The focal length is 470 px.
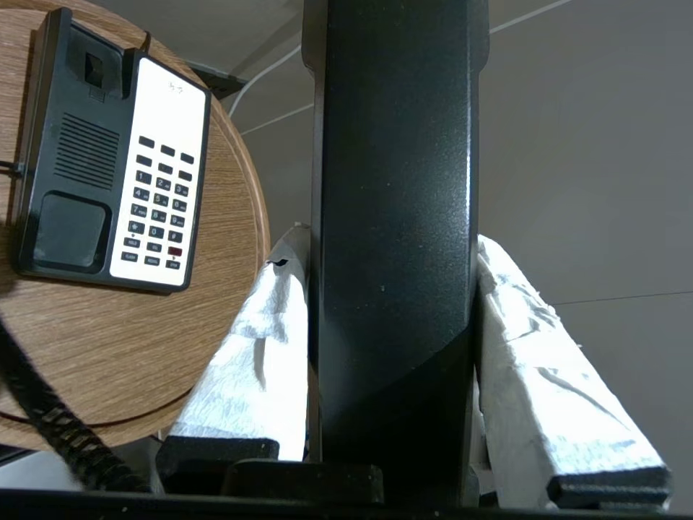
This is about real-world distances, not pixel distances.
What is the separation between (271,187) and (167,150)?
734mm

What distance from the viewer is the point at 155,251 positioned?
44.2 centimetres

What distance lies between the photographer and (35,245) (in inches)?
14.46

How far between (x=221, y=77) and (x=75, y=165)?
0.513m

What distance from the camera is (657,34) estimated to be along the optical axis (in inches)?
28.22

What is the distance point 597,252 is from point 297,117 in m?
0.720

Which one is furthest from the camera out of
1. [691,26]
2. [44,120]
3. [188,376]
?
[691,26]

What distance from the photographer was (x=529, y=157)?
83.1 centimetres

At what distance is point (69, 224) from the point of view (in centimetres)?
38.7

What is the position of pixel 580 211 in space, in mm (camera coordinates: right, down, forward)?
(393, -80, 786)

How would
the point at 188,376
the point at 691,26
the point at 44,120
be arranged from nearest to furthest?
the point at 44,120 → the point at 188,376 → the point at 691,26

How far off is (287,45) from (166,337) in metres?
0.532

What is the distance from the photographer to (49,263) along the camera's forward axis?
0.377 meters

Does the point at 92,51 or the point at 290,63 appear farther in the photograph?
the point at 290,63

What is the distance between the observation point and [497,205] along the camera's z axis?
86.7cm

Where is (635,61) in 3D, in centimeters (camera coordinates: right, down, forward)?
(45.4, -31.2, 73.5)

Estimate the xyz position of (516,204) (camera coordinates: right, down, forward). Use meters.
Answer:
(0.306, -0.101, 0.846)

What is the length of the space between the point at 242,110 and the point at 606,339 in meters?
0.846

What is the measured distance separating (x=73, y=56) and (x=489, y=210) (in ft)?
2.279

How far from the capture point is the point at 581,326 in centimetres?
78.2

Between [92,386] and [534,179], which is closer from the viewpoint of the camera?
[92,386]

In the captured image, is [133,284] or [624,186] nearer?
[133,284]

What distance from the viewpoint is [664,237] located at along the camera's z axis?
719mm
